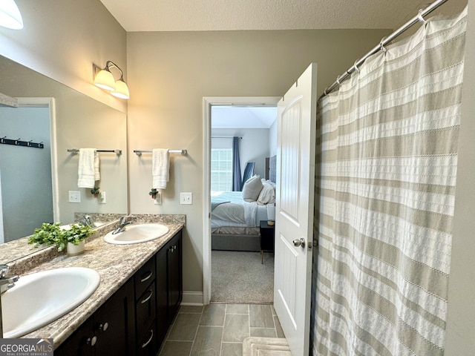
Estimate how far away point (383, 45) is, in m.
0.83
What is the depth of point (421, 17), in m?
0.67
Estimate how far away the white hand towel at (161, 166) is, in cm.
190.3
